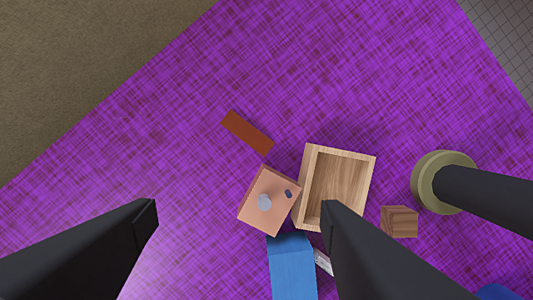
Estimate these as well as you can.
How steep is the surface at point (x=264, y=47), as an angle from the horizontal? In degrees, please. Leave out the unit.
0
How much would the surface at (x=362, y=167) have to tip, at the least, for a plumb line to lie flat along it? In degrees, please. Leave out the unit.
0
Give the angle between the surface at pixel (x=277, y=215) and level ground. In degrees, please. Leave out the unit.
0
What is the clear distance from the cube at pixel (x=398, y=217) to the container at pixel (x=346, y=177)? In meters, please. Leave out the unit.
0.046
